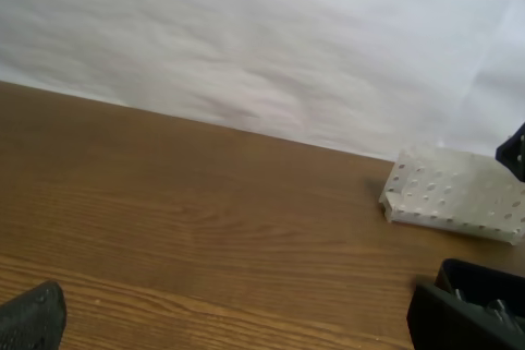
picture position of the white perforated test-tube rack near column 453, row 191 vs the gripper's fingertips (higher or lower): higher
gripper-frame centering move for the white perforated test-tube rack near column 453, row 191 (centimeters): right: 25.4, then down: 14.2
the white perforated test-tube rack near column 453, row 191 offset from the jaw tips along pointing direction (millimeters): 330
